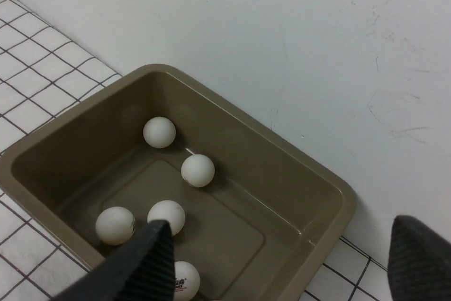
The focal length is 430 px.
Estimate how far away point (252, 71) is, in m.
0.46
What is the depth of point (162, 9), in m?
0.49
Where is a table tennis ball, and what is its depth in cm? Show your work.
Location: (115, 223)
Opposite edges: (95, 226), (134, 226)
Apparent size = 134 - 95 = 39 px
True size ≈ 3.9 cm
Distance = focal length · true size / apparent size = 430 · 3.9 / 39 = 43.0 cm
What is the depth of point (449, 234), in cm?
42.4
